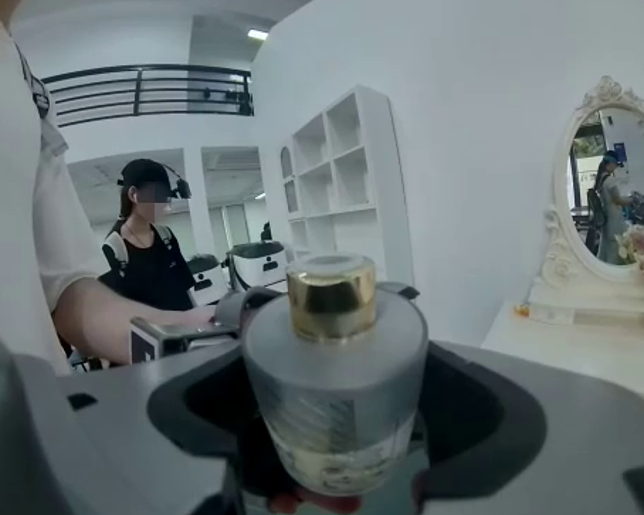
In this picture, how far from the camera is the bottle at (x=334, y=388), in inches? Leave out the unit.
2.2
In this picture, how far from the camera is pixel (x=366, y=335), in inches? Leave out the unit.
2.7
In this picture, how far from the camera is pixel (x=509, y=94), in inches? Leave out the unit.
20.6
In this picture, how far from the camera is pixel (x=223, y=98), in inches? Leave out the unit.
97.6
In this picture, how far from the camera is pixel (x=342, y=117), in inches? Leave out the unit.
44.0
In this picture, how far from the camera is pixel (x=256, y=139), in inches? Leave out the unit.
105.8
